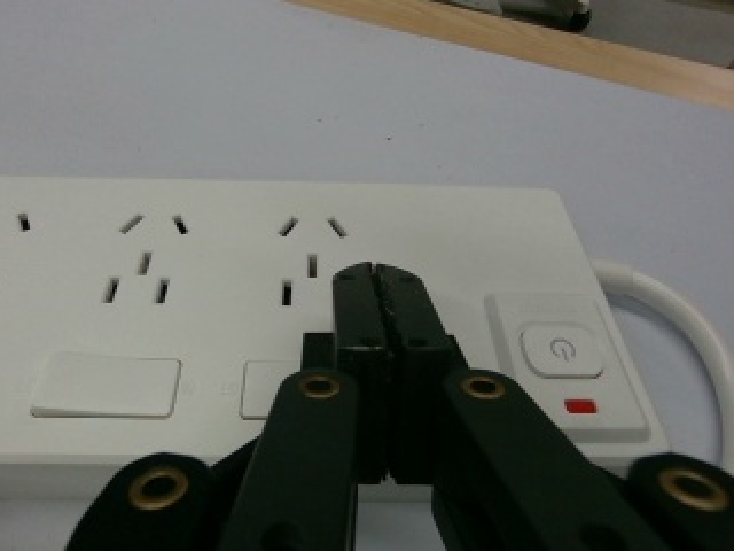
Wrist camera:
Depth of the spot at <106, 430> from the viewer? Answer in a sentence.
It's about 0.097 m away.
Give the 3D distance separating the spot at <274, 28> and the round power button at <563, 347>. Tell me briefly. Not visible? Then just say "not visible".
About 0.229 m, straight-line.
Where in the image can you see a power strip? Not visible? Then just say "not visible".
<198, 311>
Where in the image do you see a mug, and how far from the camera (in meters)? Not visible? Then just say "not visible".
not visible
